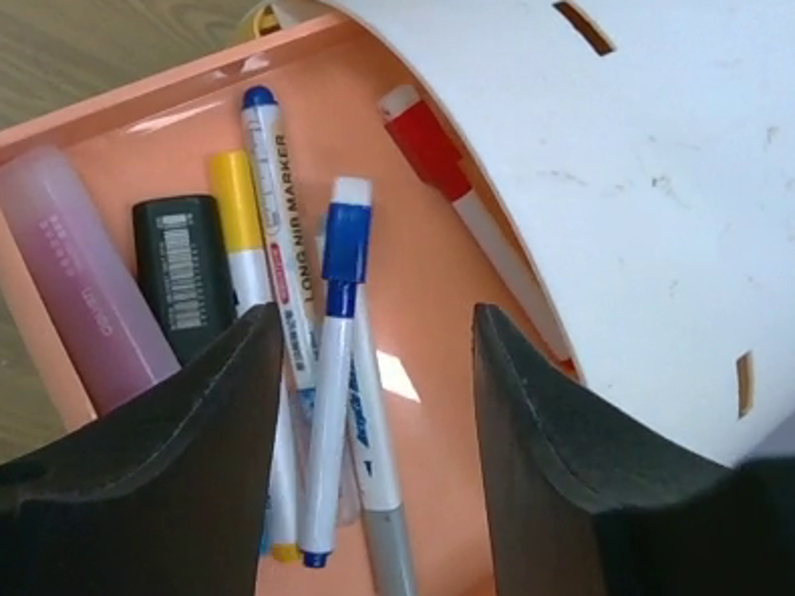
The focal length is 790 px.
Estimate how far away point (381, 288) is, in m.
0.257
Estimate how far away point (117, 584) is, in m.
0.066
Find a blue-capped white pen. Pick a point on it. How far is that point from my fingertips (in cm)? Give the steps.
Where the fingertips would meet: at (375, 322), depth: about 14.9 cm
Blue-capped white pen: at (351, 198), depth: about 24.0 cm
Forward = object depth - fingertip depth = 24.0 - 14.9 = 9.1 cm
Right of the fingertips: about -1.1 cm
Down from the fingertips: about -2.5 cm
Straight-line distance = sqrt(forward^2 + right^2 + down^2) = sqrt(9.1^2 + (-1.1)^2 + (-2.5)^2) = 9.5 cm
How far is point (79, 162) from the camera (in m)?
0.223
